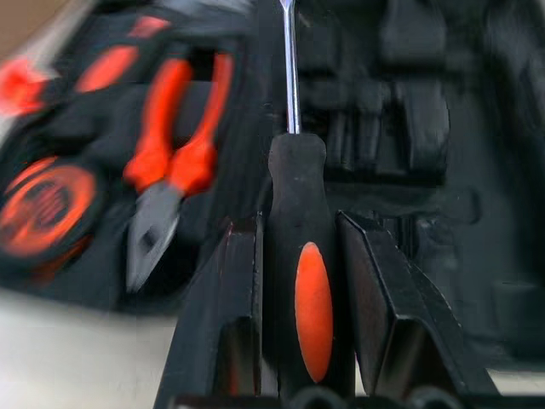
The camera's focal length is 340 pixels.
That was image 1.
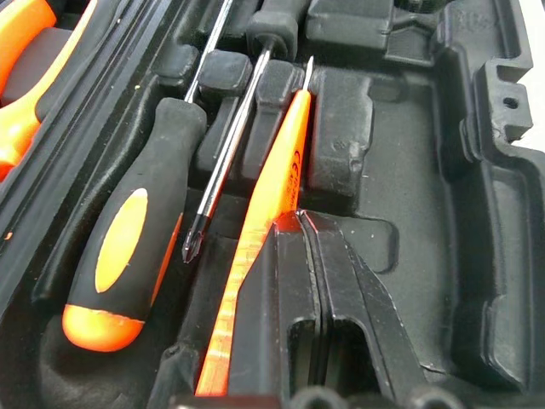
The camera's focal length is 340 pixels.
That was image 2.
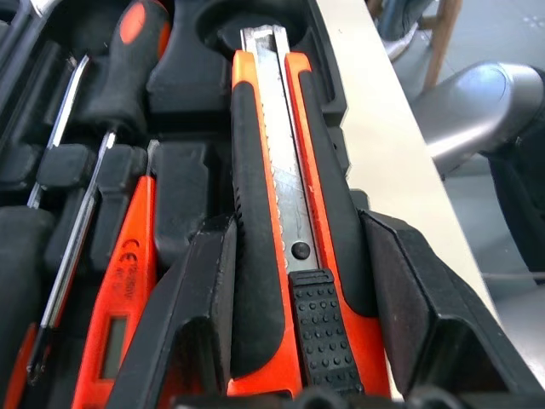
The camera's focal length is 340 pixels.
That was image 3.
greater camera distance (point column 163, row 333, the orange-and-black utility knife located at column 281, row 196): the orange-and-black utility knife located at column 281, row 196
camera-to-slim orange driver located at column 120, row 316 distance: 3.9 in
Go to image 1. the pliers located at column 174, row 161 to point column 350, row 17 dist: 5.7 in
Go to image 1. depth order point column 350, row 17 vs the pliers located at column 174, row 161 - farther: point column 350, row 17
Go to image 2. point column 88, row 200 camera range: 4.1 in
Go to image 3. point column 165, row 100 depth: 5.8 in
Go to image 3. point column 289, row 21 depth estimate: 6.9 in
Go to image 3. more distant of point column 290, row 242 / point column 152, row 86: point column 152, row 86
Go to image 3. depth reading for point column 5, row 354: 3.8 in
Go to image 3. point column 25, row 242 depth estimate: 4.5 in
